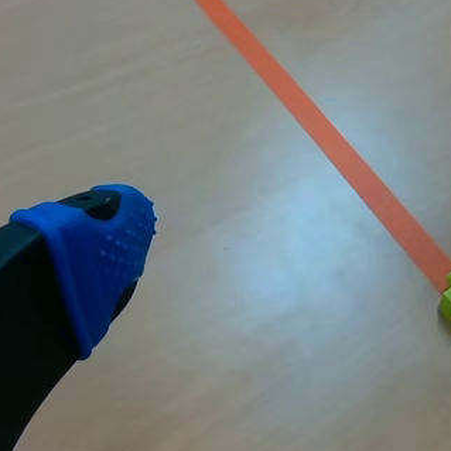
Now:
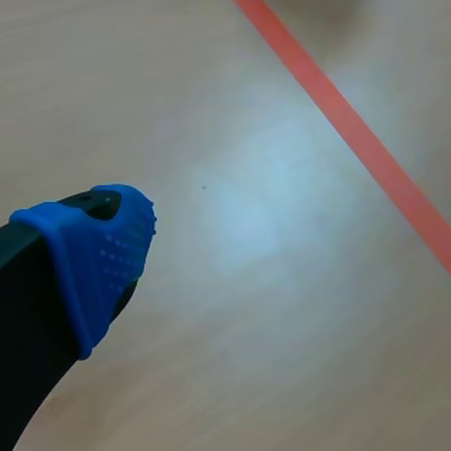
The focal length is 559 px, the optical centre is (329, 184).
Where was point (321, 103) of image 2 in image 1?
[335, 159]
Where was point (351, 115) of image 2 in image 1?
[364, 169]
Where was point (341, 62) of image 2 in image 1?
[353, 118]
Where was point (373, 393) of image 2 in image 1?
[392, 446]
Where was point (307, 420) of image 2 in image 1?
out of view
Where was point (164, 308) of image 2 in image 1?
[189, 367]
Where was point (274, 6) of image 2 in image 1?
[289, 67]
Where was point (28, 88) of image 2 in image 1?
[63, 160]
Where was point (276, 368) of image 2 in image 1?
[296, 422]
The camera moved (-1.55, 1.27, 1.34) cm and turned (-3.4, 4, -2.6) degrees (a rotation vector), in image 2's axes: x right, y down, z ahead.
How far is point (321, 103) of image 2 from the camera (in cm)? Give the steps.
Match in image 1: (335, 159)
Lens distortion: small
Without the rotation = (335, 159) rotated by (3.4, -4, 2.6) degrees = (298, 125)
Disparity in x = 298 - 321 = -23 px
Pixels from centre = 298 - 329 = -31 px
Depth = (focal length * move right - pixels from centre * move ahead) / disparity = (559 * (-1.55) - (-31) * 1.34) / (-23) = (-866.45 - (-41.54)) / (-23) = -824.91 / (-23) = 35.9 cm
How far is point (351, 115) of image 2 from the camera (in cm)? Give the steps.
Match in image 1: (364, 169)
Lens distortion: small
Without the rotation = (364, 169) rotated by (3.4, -4, 2.6) degrees = (326, 136)
Disparity in x = 326 - 351 = -25 px
Pixels from centre = 326 - 329 = -3 px
Depth = (focal length * move right - pixels from centre * move ahead) / disparity = (559 * (-1.55) - (-3) * 1.34) / (-25) = (-866.45 - (-4.02)) / (-25) = -862.43 / (-25) = 34.5 cm
